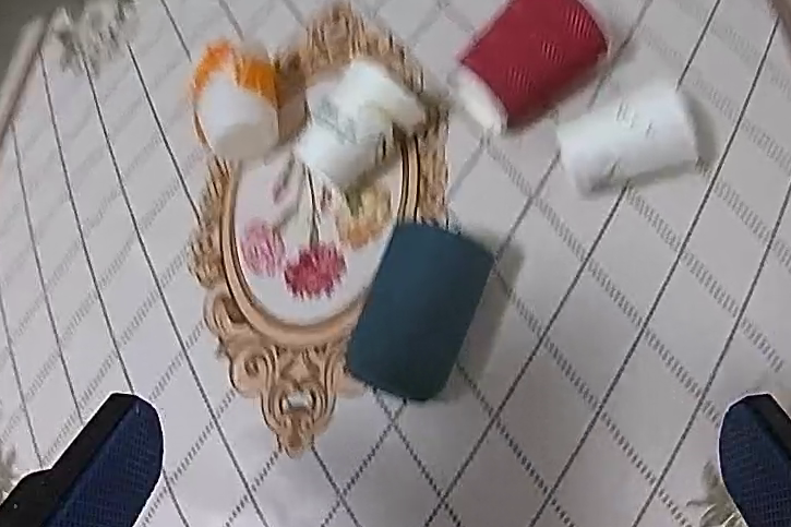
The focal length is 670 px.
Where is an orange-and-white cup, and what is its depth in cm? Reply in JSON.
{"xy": [232, 100], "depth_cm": 52.4}
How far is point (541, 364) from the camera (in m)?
0.436
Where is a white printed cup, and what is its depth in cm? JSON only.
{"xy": [357, 119], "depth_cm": 49.4}
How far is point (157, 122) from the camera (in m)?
0.618
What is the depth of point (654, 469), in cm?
38.8
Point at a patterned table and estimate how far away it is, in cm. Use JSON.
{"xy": [609, 360], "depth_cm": 42.9}
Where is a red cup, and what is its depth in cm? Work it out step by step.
Pixel: (532, 51)
Opposite edges: (477, 122), (583, 2)
Apparent size = √((583 - 477)² + (122 - 2)²) = 160 px
Real size ≈ 12.4 cm
Depth = focal length · real size / apparent size = 670 · 12.4 / 160 = 51.9 cm
